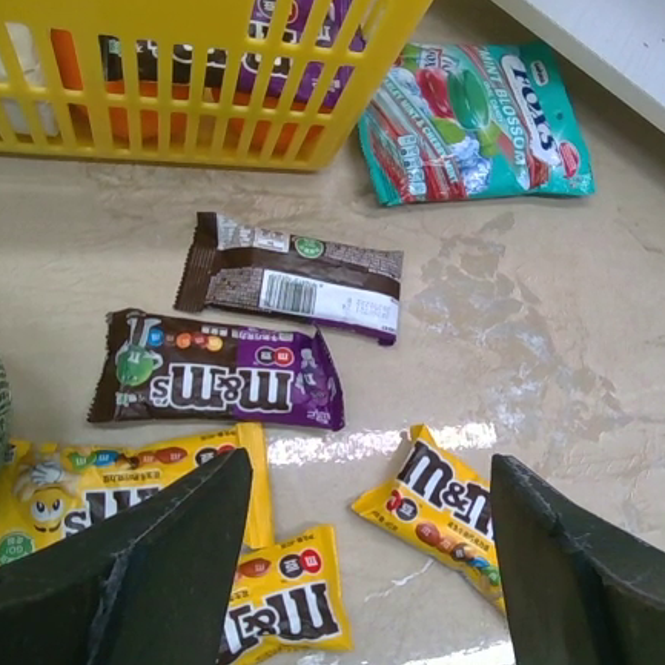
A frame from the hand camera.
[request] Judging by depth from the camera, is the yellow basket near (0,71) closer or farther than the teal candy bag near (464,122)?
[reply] closer
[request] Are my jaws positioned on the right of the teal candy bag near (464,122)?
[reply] nope
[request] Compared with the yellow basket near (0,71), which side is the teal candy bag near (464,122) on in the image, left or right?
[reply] right
